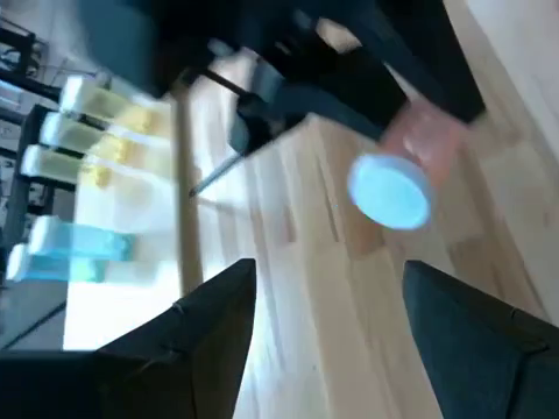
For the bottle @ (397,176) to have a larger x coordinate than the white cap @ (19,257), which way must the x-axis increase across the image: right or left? Right.
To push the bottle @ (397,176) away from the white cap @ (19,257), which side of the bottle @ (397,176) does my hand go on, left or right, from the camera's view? Left.
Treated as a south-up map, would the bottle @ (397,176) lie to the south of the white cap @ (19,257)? Yes.
